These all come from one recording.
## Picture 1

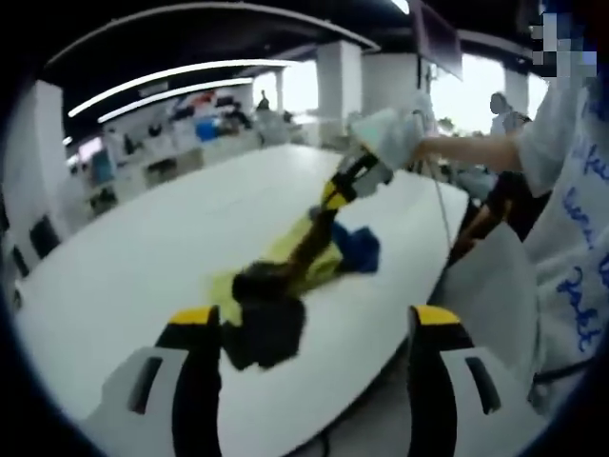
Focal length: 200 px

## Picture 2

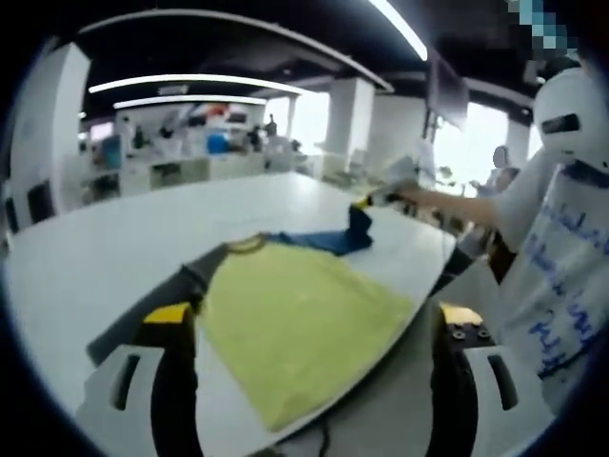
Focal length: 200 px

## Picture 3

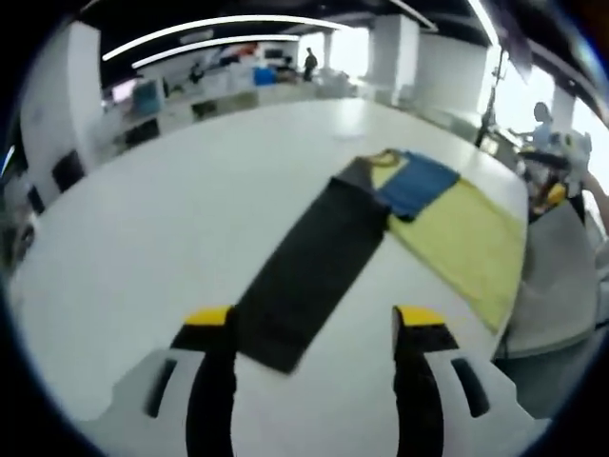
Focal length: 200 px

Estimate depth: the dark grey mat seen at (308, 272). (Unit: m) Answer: about 0.235 metres
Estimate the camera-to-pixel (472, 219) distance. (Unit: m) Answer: about 0.313 metres
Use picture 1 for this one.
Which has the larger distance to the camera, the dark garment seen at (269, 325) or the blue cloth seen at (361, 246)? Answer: the blue cloth
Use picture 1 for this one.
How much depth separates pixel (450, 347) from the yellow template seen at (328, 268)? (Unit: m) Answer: about 0.280 metres
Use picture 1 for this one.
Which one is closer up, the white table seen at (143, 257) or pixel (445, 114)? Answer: the white table seen at (143, 257)
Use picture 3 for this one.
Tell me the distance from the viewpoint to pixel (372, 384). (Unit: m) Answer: about 0.141 metres
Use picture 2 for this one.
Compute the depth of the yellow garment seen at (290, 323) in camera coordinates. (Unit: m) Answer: about 0.318 metres
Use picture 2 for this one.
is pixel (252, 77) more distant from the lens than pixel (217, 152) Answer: yes
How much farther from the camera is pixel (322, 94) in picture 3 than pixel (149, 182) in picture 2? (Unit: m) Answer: 0.600 metres
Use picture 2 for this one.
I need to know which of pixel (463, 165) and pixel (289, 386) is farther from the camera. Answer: pixel (463, 165)
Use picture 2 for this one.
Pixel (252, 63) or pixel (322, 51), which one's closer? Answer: pixel (322, 51)
